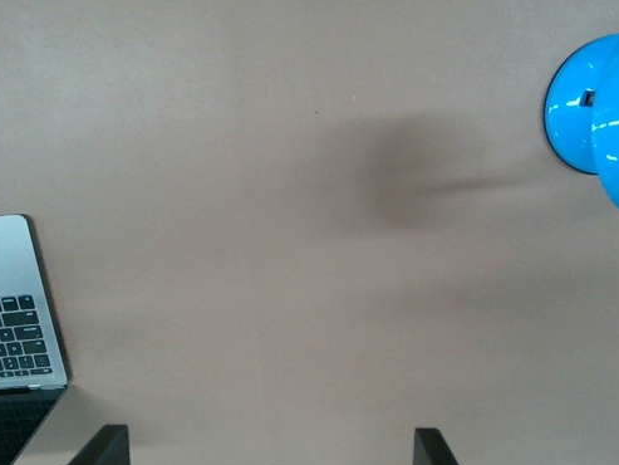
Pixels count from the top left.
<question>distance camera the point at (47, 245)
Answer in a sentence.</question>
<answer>From where the picture was taken, the point at (47, 245) is about 0.541 m away.</answer>
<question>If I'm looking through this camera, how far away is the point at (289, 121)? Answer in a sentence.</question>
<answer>Along the camera's viewing axis, the point at (289, 121) is 0.518 m out.</answer>
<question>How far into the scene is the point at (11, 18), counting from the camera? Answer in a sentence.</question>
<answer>The z-distance from the camera to the point at (11, 18) is 0.493 m.</answer>
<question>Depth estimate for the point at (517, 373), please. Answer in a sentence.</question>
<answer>The distance between the lens and the point at (517, 373) is 0.583 m.</answer>
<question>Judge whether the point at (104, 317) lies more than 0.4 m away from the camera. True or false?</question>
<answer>True.</answer>
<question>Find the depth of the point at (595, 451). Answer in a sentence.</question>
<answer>The point at (595, 451) sits 0.609 m from the camera.</answer>
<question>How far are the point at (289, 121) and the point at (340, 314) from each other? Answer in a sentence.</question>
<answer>The distance of the point at (289, 121) from the point at (340, 314) is about 0.225 m.</answer>
